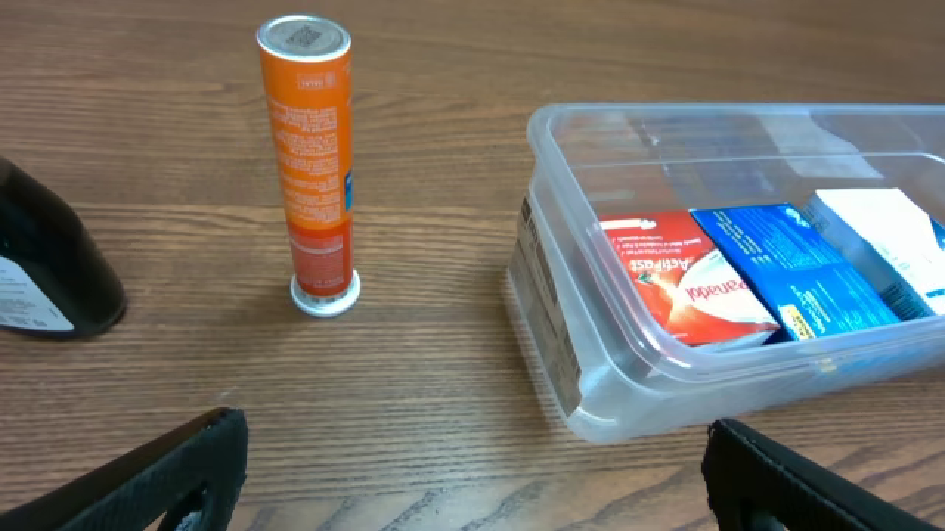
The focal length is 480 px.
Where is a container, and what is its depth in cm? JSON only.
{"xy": [631, 160], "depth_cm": 26.1}
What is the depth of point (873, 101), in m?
0.517
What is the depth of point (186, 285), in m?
0.235
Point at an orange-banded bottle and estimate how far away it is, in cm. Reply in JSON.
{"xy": [303, 42], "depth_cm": 14.1}
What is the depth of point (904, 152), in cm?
30.5
